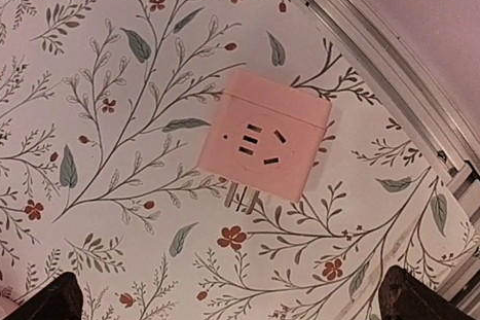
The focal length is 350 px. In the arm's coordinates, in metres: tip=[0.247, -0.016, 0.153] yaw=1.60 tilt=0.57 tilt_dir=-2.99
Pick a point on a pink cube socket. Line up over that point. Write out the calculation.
Pink cube socket: pixel (264, 137)
Going straight down, the gripper lands at: (246, 216)
Gap right in the picture ≈ 0.013 m
Gap up in the picture ≈ 0.052 m
Picture right, in the arm's axes = (cos(yaw), sin(yaw)) = (cos(1.60), sin(1.60)) = (-0.029, 1.000)
Picture up, in the arm's axes = (-sin(yaw), cos(yaw)) = (-1.000, -0.029)
Move = gap right * picture right + gap up * picture up = 0.013 * (-0.029, 1.000) + 0.052 * (-1.000, -0.029) = (-0.052, 0.011) m
Target = tip + move = (0.247, -0.016) + (-0.052, 0.011) = (0.195, -0.005) m
Distance to move = sqrt((-0.052)^2 + 0.011^2) = 0.053 m
Lined up to begin with (within 0.02 m)? 0.053 >= 0.02, so no
